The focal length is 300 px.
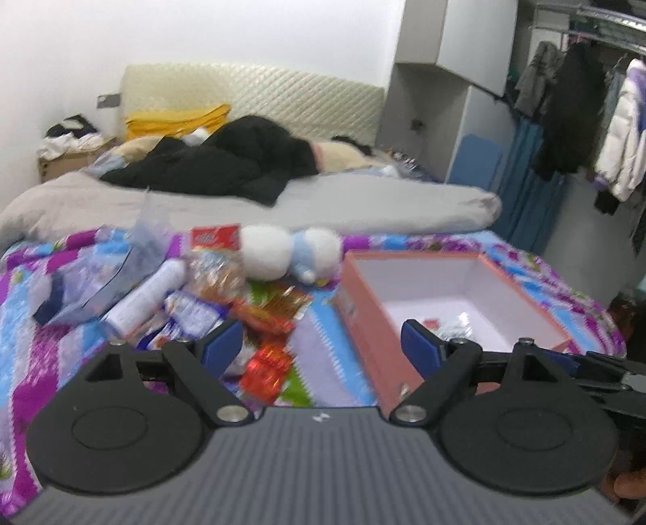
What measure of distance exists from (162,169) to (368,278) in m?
0.622

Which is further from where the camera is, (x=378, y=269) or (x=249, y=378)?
(x=378, y=269)

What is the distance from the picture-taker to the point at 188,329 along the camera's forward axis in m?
0.409

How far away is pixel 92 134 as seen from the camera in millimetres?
1342

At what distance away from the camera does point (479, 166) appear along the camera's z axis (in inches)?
71.33

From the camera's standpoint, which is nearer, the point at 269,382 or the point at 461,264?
the point at 269,382

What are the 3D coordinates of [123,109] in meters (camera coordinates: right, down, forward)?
(-1.260, -0.908, 1.439)

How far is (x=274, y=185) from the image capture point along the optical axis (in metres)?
0.896

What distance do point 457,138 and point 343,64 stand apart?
0.985 m

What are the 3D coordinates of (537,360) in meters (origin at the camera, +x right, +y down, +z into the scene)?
(0.070, 0.035, 0.076)

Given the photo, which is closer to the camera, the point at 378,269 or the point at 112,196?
the point at 378,269

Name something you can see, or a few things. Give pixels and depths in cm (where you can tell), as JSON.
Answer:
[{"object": "pink box", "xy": [363, 299], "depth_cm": 45.9}, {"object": "clear plastic bag", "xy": [101, 275]}, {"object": "grey duvet", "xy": [323, 206], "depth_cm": 87.1}, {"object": "white bottle", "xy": [149, 291], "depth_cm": 44.4}]

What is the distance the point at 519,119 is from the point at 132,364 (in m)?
2.923

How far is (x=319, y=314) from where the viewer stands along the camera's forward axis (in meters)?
0.544

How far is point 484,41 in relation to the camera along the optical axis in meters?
1.537

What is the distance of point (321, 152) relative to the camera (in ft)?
4.312

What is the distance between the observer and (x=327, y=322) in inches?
20.64

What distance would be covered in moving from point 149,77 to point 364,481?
2.079 meters
